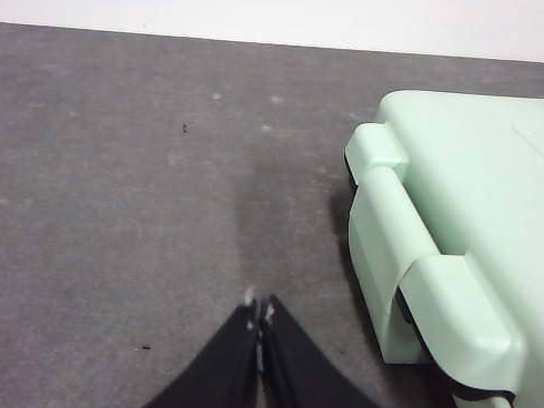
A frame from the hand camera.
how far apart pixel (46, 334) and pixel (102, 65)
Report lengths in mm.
378 mm

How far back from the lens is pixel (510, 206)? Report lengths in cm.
23.0 cm

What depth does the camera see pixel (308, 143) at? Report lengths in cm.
45.1 cm

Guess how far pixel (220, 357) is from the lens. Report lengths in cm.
9.0 cm

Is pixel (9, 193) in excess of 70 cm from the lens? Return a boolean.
false

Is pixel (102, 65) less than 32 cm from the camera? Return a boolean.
false

